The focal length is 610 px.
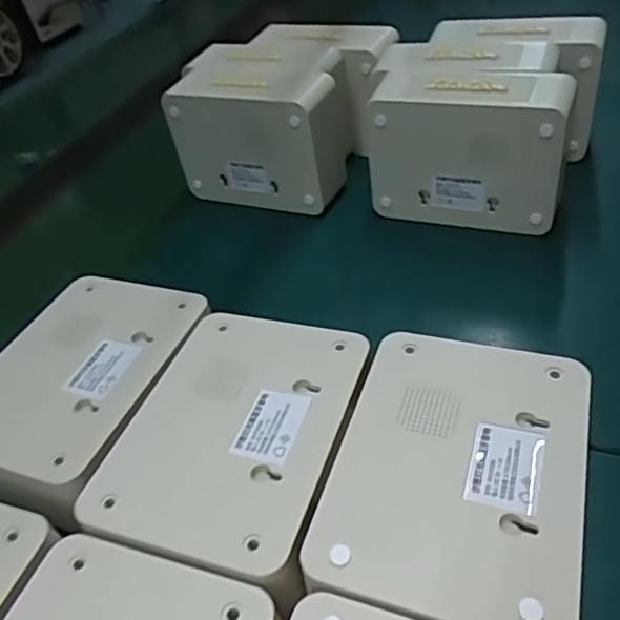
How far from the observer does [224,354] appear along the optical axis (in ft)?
1.089

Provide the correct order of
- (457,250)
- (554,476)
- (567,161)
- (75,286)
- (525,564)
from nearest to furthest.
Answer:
(525,564)
(554,476)
(75,286)
(457,250)
(567,161)

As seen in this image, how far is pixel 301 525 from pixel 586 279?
0.946ft

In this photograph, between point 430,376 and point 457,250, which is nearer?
point 430,376

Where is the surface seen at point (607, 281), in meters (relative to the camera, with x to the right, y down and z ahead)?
(0.207, -0.020, 0.421)

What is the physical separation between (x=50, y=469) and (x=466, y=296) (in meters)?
0.302

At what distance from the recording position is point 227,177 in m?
0.529

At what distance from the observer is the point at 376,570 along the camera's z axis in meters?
0.233

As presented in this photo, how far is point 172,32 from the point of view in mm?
1104

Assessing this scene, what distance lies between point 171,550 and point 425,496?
0.107m

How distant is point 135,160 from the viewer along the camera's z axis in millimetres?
1155

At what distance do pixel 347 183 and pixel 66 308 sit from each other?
0.273 m

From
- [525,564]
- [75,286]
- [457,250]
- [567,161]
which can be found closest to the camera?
[525,564]

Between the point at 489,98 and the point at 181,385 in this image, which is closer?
the point at 181,385

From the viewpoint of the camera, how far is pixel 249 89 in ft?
1.545

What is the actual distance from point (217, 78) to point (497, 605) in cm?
43.1

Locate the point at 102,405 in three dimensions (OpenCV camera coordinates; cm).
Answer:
(-10.8, 5.0, 31.6)

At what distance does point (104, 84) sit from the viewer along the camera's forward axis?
3.364 ft

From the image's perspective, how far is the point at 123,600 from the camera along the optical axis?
0.780 ft

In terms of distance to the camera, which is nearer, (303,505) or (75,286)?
(303,505)

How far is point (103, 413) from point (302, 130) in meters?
0.263

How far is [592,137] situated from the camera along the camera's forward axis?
524mm

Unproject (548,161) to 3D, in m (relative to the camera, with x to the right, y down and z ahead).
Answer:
(0.162, -0.102, 0.414)
